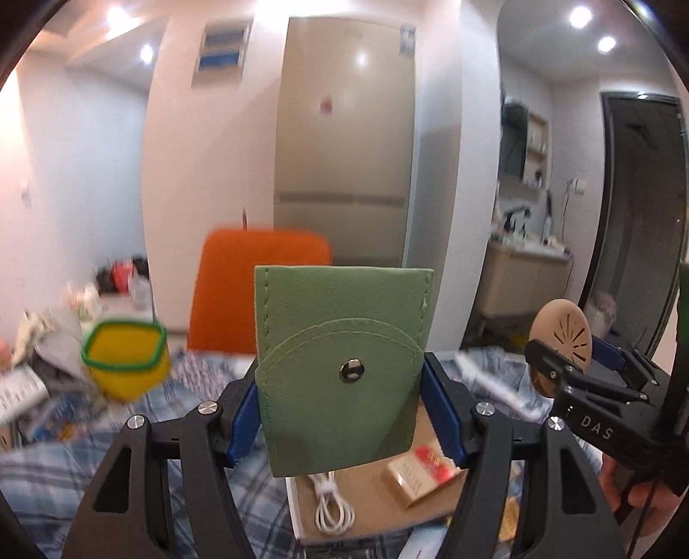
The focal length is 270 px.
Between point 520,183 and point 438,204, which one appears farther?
point 520,183

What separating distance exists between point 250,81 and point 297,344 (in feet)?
5.224

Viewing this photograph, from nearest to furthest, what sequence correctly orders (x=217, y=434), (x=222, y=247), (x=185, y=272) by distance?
1. (x=217, y=434)
2. (x=222, y=247)
3. (x=185, y=272)

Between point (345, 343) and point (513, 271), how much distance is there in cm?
145.9

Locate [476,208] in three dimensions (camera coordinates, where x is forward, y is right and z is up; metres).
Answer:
(1.092, 0.626, 0.368)

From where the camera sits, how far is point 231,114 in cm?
113.0

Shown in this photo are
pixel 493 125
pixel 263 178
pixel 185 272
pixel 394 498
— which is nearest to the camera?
pixel 394 498

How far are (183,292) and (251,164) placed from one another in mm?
914

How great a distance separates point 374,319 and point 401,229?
0.963 meters

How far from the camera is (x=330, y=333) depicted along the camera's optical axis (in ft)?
0.319

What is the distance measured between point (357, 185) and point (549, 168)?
1754 millimetres

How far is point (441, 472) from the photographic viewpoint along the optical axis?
8.68 inches

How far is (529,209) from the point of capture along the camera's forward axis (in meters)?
1.348

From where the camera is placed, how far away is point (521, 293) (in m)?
1.313

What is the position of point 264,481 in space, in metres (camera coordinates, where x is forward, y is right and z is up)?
(0.221, -0.086, -0.212)

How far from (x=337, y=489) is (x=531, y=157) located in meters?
2.158

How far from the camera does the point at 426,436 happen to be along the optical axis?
0.292 meters

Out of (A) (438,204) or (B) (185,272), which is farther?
(B) (185,272)

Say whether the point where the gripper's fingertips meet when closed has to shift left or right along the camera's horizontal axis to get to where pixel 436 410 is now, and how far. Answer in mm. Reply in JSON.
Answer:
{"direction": "right", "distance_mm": 36}

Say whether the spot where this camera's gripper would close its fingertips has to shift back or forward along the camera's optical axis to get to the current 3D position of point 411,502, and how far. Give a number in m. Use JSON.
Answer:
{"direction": "forward", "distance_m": 0.064}

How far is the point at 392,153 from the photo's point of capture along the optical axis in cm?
88.8

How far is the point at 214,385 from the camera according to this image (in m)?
0.326

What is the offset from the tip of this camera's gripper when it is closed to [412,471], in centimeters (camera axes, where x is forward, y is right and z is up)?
(9.4, 7.3, -16.2)

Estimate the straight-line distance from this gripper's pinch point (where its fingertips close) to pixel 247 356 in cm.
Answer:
56.3

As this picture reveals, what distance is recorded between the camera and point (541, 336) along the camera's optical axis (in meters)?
0.139

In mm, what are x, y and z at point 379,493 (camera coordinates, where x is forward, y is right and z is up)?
(218, 38, -221)

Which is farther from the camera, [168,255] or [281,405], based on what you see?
[168,255]
